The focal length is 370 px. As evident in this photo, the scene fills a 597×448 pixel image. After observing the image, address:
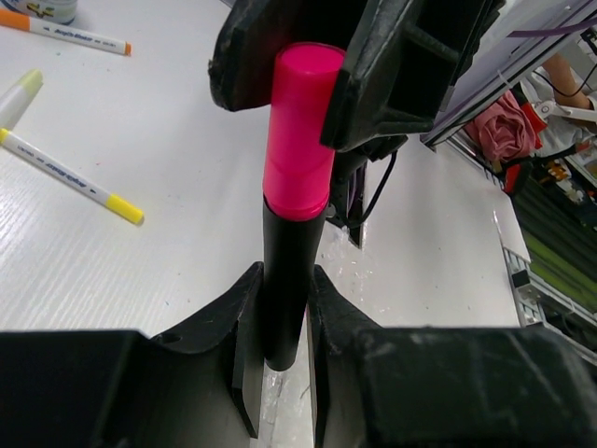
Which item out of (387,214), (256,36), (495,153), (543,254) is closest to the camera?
(256,36)

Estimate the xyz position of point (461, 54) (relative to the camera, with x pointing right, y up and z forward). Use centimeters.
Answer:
(4.8, 5.2, 10.8)

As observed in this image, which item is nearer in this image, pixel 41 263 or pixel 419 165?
pixel 41 263

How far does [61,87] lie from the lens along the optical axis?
1.116ft

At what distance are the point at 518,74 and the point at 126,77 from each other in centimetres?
64.9

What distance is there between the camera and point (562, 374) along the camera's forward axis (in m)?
0.032

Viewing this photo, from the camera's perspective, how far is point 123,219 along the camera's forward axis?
314 millimetres

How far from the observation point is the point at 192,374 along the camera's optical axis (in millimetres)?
44

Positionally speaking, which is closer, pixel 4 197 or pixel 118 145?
pixel 4 197

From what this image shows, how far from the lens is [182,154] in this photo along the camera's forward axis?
38.7 cm

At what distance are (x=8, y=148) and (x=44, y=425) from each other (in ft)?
1.120

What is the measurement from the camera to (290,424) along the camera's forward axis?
0.304 metres

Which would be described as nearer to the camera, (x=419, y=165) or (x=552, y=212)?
(x=419, y=165)

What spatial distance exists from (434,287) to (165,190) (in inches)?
15.87

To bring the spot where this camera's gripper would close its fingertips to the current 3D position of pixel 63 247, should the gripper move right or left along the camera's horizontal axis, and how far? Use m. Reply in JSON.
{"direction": "left", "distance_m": 0.175}

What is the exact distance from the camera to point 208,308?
9.3 cm

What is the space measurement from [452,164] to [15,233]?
81.1 cm

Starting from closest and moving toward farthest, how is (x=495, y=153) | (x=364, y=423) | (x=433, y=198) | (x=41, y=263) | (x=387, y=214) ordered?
(x=364, y=423), (x=41, y=263), (x=387, y=214), (x=433, y=198), (x=495, y=153)

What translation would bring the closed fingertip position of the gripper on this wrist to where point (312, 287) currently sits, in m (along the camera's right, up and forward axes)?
(0.009, -0.002, -0.036)

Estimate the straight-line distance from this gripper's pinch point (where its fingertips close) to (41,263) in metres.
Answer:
0.215

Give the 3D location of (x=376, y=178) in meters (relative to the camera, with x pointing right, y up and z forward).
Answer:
(0.124, 0.083, 0.601)

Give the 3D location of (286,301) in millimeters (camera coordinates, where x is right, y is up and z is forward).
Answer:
(-4, -23, 115)

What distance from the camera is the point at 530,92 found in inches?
55.06

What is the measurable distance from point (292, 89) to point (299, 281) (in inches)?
2.30

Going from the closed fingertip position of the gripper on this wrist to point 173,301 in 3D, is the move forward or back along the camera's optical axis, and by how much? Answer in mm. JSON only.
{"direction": "forward", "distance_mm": 156}

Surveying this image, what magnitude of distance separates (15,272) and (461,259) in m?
0.618

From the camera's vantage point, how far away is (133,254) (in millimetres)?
305
